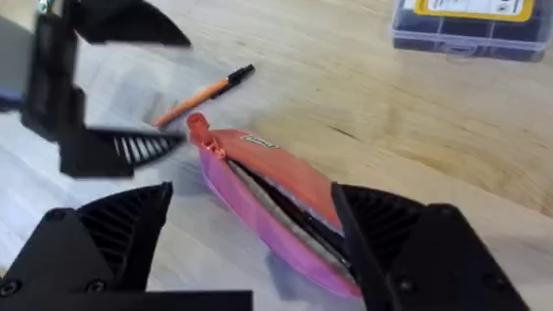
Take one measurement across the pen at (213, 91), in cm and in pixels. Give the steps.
Actual size ≈ 14.8 cm
Edge pixels: (155, 127), (253, 67)
Size in the image = √((253 − 155)² + (127 − 67)²) = 115 px
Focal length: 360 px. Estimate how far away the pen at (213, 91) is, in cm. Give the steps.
Distance from the camera = focal length × actual size / size in the image = 360 × 14.8 / 115 = 46.3 cm
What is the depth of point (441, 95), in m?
0.357
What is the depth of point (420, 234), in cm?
12.7
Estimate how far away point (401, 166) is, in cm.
35.4
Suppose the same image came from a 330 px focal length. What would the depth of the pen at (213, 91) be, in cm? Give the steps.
Distance from the camera = focal length × actual size / size in the image = 330 × 14.8 / 115 = 42.5 cm
